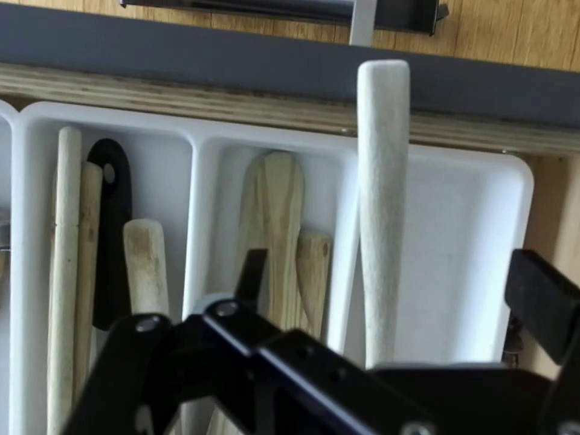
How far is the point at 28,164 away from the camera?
24.5cm

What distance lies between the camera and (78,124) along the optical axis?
252mm

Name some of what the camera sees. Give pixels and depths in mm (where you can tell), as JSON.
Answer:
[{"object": "drawer", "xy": [214, 57], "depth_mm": 177}, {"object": "long handle", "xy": [383, 205]}]

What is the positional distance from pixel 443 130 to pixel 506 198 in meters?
0.081

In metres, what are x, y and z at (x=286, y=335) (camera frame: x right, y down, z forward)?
(-0.001, 0.026, 0.097)

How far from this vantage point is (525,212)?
24.9 centimetres

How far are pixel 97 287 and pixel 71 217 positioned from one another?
53 mm

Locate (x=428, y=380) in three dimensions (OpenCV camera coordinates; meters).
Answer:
(0.029, 0.034, 0.091)

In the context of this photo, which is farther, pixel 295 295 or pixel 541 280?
pixel 295 295

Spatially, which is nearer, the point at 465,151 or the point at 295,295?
the point at 465,151

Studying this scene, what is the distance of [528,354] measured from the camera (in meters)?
0.279

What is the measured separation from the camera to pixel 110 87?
0.198 m

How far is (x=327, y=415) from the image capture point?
0.077 m

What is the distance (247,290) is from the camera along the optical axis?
12.9 centimetres

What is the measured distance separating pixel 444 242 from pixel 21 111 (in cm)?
26.5

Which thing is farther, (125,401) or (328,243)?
(328,243)

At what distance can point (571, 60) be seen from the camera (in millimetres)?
1005

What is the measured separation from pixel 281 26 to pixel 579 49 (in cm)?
68.6
